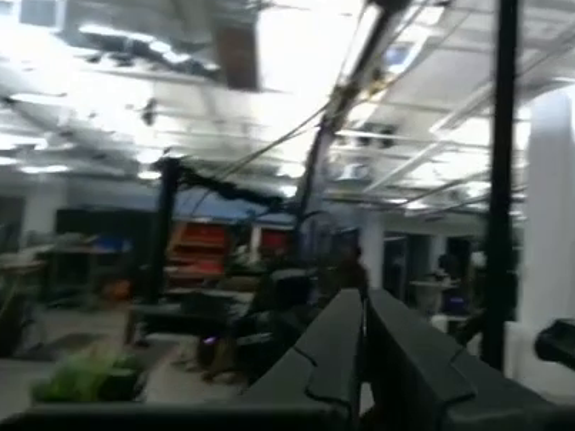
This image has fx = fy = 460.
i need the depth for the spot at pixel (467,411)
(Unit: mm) 53 millimeters
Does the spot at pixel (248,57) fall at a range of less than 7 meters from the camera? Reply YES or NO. YES
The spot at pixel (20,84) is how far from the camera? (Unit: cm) 458.3 centimeters
